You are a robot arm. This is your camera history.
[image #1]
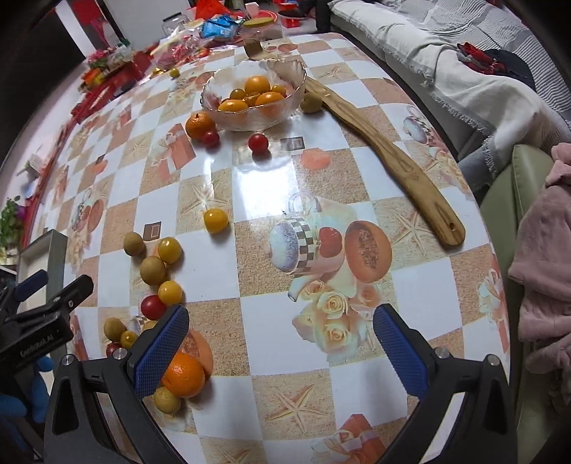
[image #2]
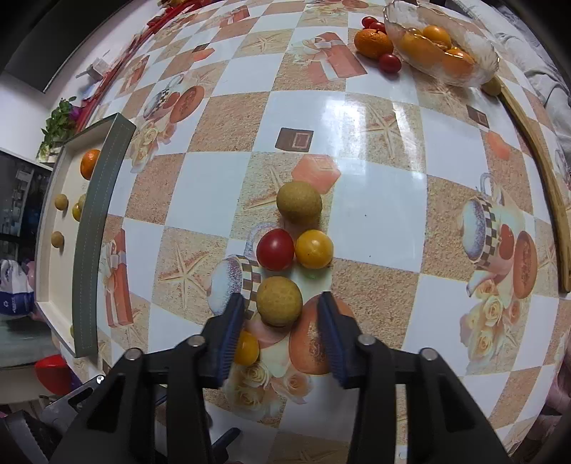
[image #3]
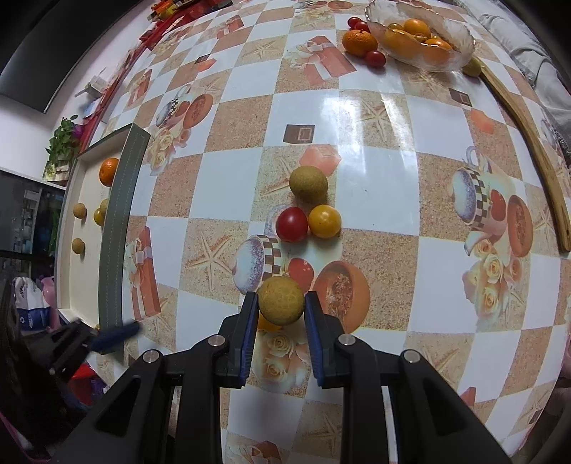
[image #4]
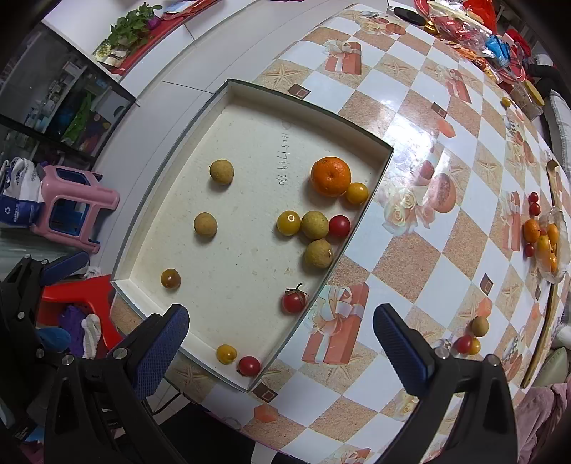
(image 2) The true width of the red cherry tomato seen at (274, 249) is 21 mm.
